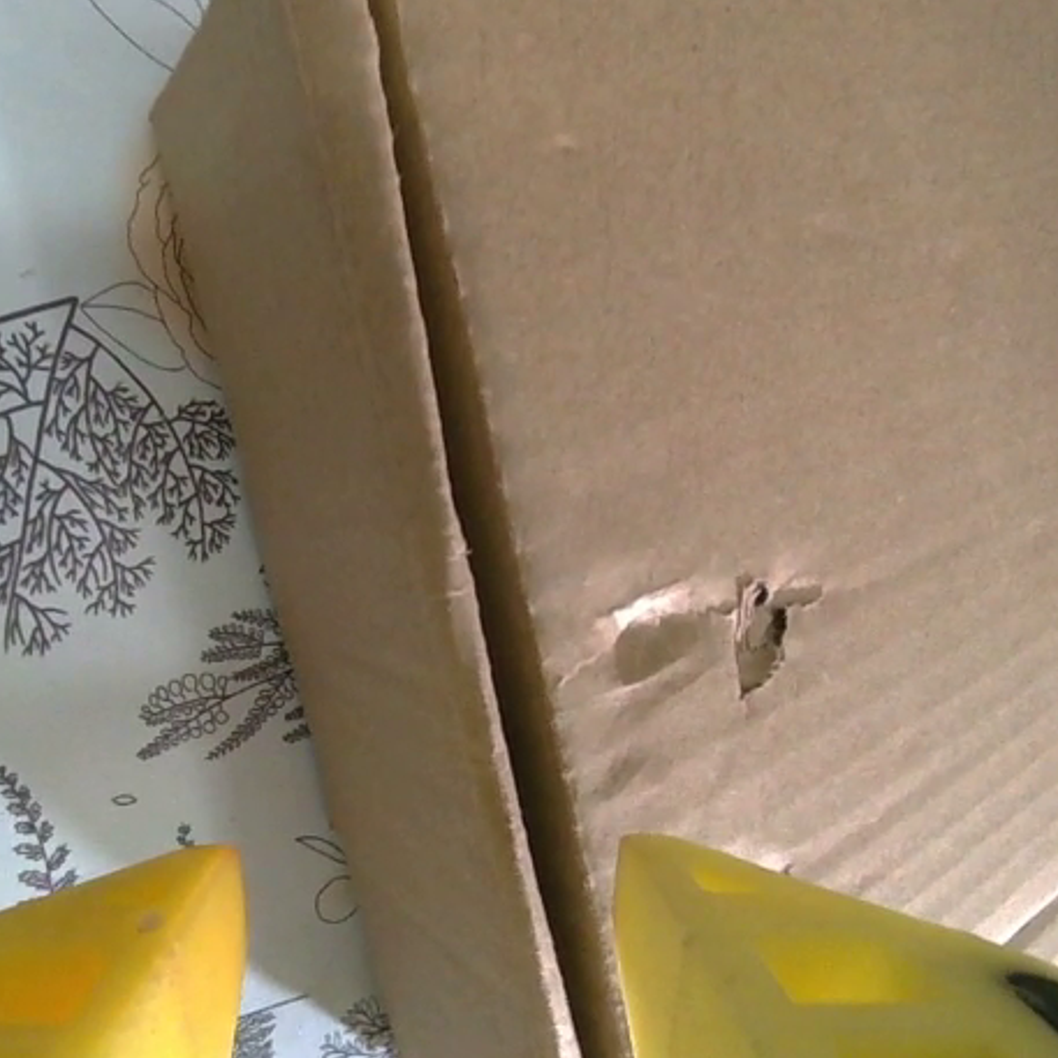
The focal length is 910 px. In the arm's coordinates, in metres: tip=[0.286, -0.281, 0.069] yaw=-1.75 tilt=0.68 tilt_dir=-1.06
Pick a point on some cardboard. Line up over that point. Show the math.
Cardboard: pixel (714, 334)
Where the gripper would land: (249, 769)
Offset right in the image ≈ 0.036 m
Offset up in the image ≈ 0.059 m
Image right, in the arm's axes = (cos(yaw), sin(yaw)) = (cos(-1.75), sin(-1.75)) = (-0.178, -0.984)
Image up, in the arm's axes = (-sin(yaw), cos(yaw)) = (0.984, -0.178)
Move = offset right × image right + offset up × image up = 0.036 × (-0.178, -0.984) + 0.059 × (0.984, -0.178) = (0.052, -0.046) m
Goal = tip + move = (0.286, -0.281) + (0.052, -0.046) = (0.338, -0.327) m
Length of the move = √(0.052² + (-0.046)²) = 0.069 m
Lined up already (within 0.02 m)? 0.069 ≥ 0.02, so no
